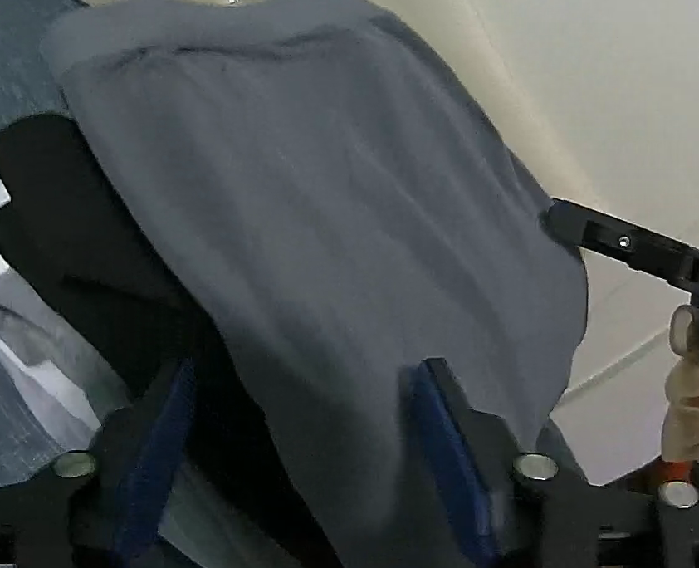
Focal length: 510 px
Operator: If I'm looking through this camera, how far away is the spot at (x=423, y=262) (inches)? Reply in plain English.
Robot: 6.4 in from the camera.
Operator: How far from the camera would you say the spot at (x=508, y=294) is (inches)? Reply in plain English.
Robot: The spot at (x=508, y=294) sits about 7.2 in away.
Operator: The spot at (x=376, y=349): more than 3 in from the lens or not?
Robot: Yep
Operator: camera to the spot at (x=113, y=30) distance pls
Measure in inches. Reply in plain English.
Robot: Depth: 5.6 in.
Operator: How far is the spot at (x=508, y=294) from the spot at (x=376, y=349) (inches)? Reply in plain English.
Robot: ~2.9 in
